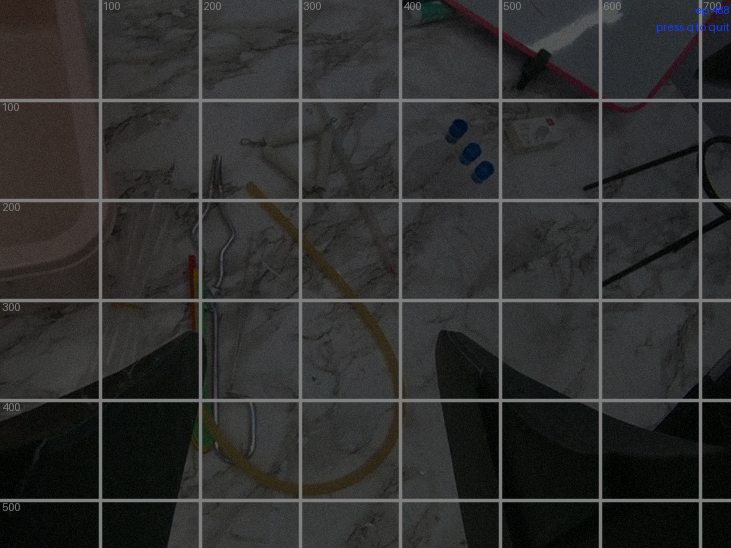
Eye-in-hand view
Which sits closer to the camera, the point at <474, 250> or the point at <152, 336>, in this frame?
The point at <152, 336> is nearer the lens.

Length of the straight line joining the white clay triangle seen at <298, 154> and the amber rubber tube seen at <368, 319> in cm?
It's about 15.9 centimeters.

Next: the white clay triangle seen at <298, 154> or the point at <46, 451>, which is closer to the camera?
The point at <46, 451>, it seems.

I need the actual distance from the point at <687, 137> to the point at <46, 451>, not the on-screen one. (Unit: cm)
Just about 71.7 centimeters.

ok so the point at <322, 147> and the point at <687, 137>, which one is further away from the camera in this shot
The point at <687, 137> is farther.

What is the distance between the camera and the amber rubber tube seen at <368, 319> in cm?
Maybe 40.4 centimeters.

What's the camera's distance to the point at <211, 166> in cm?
About 39.8 centimeters from the camera.

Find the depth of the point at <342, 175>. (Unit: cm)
The point at <342, 175> sits about 44.6 centimeters away.

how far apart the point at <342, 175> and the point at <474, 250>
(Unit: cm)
About 13.7 centimeters.

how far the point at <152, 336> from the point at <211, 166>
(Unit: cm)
Estimated: 14.3 centimeters.

